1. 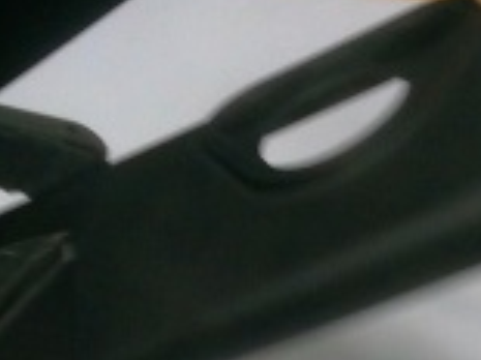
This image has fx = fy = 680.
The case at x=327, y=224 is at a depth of five inches.
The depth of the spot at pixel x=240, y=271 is six inches.
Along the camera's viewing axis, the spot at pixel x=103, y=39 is twenty-three inches out.
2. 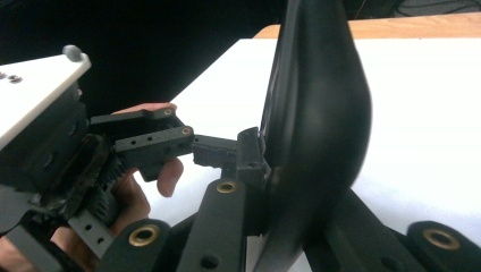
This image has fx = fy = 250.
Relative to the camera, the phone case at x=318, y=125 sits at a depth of two inches.
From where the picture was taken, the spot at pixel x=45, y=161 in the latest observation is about five inches away.
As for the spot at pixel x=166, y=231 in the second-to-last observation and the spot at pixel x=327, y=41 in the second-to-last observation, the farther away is the spot at pixel x=327, y=41 in the second-to-last observation.
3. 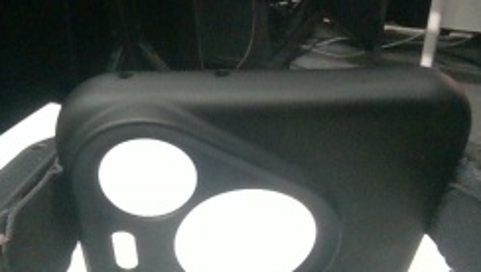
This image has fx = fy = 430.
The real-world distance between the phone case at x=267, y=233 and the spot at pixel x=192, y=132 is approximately one inch.
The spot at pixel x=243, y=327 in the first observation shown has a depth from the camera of five inches.
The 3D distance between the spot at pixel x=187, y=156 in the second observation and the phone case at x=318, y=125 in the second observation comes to fourteen inches.
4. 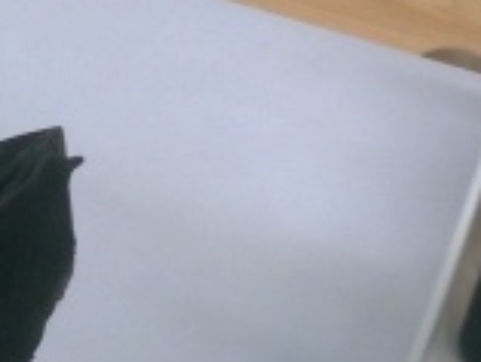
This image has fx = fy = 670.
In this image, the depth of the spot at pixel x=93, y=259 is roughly eleven inches.
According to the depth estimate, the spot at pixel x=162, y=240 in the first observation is six inches from the camera.
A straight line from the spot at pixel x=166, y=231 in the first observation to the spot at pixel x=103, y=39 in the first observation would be eighteen inches long.
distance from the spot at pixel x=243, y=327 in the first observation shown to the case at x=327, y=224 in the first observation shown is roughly one inch
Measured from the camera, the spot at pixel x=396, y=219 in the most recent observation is eleven inches away.
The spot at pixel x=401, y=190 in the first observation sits five inches from the camera.
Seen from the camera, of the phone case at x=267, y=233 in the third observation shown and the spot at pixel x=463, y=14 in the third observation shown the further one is the spot at pixel x=463, y=14 in the third observation shown.
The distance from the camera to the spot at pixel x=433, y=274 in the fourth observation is eleven inches.
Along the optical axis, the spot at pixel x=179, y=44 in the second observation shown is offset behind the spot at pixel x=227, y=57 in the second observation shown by twenty-one inches.
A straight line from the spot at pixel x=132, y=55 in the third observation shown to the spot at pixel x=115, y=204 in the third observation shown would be sixty-three inches long.
